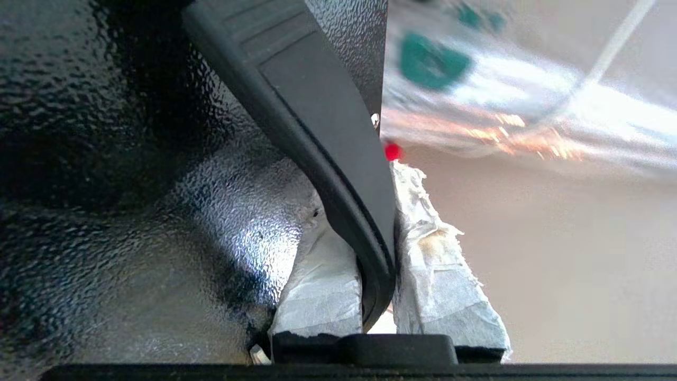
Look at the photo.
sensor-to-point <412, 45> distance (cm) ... 38.5
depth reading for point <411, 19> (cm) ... 39.1
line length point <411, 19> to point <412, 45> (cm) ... 3.4
